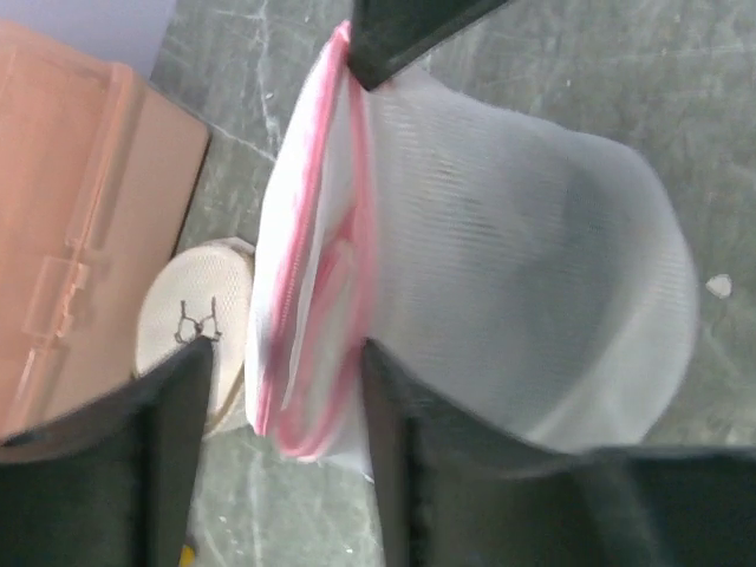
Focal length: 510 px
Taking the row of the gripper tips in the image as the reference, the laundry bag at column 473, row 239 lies above it.
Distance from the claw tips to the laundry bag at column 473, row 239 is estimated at 7.4 cm.
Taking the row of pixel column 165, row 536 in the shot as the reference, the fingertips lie above it.
